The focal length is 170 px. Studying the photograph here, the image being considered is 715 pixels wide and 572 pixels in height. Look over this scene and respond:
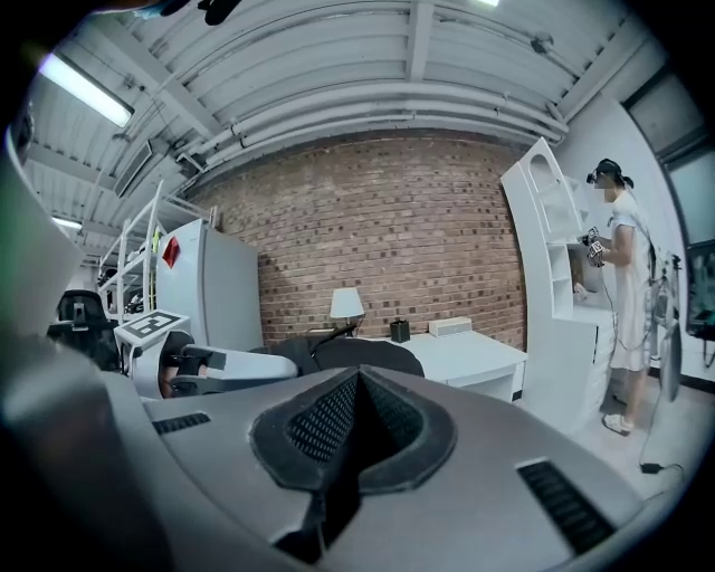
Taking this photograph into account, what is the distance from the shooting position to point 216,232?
80.7 cm

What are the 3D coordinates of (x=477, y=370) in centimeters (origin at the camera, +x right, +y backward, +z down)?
(45.2, -52.4, 33.2)

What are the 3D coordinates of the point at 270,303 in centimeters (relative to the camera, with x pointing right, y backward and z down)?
(-71.1, -126.6, 16.0)

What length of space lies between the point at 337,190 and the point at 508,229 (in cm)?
147.0

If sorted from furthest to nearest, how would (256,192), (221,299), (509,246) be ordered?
(256,192) → (509,246) → (221,299)

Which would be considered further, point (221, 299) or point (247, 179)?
point (247, 179)

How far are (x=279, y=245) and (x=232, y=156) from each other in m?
1.15

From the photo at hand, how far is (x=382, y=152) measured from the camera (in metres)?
1.25

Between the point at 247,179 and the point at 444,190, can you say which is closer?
the point at 444,190

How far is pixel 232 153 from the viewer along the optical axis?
46.68 inches

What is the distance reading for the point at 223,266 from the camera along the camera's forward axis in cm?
87.1

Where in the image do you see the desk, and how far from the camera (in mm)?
(475, 356), 628 mm

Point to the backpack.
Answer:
(374, 354)

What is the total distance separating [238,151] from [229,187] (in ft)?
1.29

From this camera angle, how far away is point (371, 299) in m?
1.19

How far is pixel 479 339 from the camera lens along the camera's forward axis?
812 millimetres

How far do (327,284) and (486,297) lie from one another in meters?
1.21

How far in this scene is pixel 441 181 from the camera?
1184 mm

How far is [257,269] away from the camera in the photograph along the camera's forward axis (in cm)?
121.6
